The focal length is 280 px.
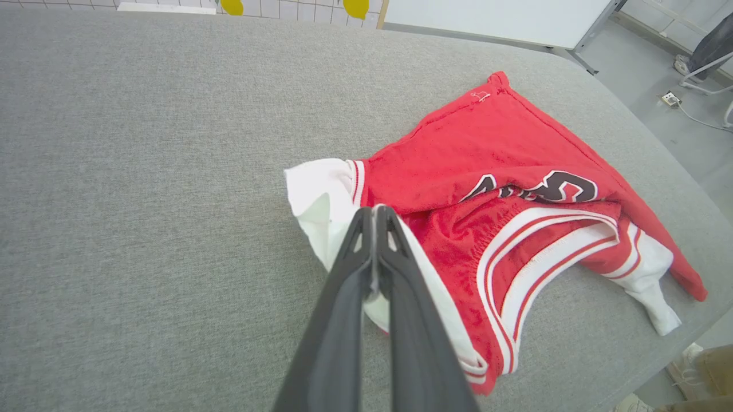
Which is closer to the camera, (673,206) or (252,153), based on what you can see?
(252,153)

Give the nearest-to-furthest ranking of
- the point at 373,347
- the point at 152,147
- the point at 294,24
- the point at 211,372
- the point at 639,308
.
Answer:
1. the point at 211,372
2. the point at 373,347
3. the point at 152,147
4. the point at 639,308
5. the point at 294,24

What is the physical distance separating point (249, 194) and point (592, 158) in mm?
365

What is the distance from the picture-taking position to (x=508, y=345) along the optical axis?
0.581 ft

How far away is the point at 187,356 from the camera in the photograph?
5.63 inches

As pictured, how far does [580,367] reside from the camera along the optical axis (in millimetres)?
204

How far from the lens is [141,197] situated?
6.82 inches

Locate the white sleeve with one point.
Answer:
(320, 189)

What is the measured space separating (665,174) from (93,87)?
0.68 metres

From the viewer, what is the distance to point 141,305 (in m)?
0.15

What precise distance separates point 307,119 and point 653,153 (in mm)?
523

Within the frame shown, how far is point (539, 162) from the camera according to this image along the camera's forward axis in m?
0.28

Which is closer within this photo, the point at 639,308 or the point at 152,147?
the point at 152,147

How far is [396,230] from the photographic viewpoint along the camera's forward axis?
3.47 inches

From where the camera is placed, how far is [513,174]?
215mm

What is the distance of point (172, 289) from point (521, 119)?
36.1 centimetres

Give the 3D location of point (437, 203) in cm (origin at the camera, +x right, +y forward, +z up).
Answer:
(5.2, 20.1, -0.6)

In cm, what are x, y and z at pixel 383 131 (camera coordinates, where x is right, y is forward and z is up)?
(1.6, 25.8, 6.0)
